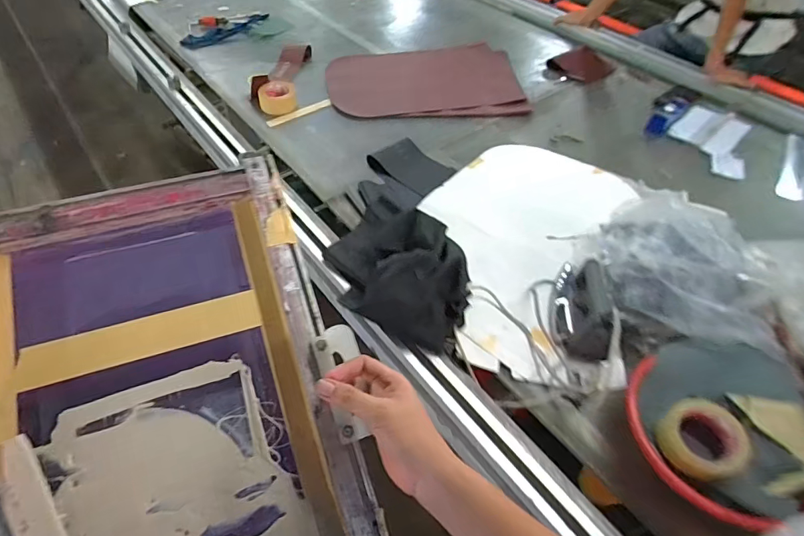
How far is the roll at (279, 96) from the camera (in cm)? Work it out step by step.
Edges: (257, 98), (296, 98)
Physical size ≈ 11.4 cm
Size in pixels = 296 − 257 = 39 px
Focal length ≈ 460 px
Distance = focal length × physical size ÷ size in pixels = 460 × 11.4 ÷ 39 = 134.5 cm
